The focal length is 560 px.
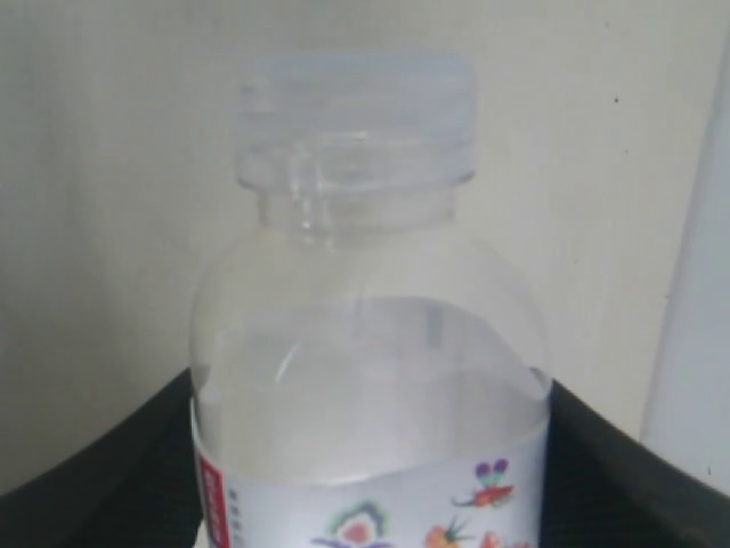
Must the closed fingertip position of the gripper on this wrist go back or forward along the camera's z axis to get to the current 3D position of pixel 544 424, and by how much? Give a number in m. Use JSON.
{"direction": "back", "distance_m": 0.025}

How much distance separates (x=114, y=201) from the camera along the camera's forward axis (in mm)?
187

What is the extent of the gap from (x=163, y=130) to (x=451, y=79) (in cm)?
11.1

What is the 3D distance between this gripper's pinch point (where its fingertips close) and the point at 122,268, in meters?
0.115

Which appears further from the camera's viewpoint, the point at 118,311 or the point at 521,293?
the point at 521,293

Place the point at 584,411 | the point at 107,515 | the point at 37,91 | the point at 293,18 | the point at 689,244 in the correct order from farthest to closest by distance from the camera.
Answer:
the point at 689,244
the point at 293,18
the point at 37,91
the point at 584,411
the point at 107,515

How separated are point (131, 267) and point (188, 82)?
0.215 ft

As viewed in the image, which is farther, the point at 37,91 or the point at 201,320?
the point at 201,320

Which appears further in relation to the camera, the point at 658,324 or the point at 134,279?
the point at 658,324

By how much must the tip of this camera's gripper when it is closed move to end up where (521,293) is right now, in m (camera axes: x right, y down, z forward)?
(0.076, -0.013, 0.155)

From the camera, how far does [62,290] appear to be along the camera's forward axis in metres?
0.188

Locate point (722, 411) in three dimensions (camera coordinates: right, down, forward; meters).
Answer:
(0.189, 0.084, 0.298)

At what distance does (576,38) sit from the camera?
24.6 cm

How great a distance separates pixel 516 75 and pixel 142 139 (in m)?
0.152

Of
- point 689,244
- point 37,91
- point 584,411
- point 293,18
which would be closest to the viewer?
point 584,411

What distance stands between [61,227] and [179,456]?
0.121 metres

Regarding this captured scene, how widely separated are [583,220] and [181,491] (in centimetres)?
24.0

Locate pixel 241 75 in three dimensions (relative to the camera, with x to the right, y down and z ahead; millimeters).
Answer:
(-41, -60, 192)

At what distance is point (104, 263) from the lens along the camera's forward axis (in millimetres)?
191

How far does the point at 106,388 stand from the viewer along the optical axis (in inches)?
7.99

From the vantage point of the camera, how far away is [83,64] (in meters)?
0.172

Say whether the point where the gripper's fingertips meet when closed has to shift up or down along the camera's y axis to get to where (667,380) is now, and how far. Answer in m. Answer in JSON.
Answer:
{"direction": "down", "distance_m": 0.041}

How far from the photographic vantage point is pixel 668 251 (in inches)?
12.33

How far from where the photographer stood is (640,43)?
262mm

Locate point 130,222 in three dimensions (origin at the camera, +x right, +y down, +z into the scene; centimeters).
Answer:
(-7.8, -1.0, 19.1)

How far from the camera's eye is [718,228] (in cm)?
29.2

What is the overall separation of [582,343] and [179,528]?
0.860ft
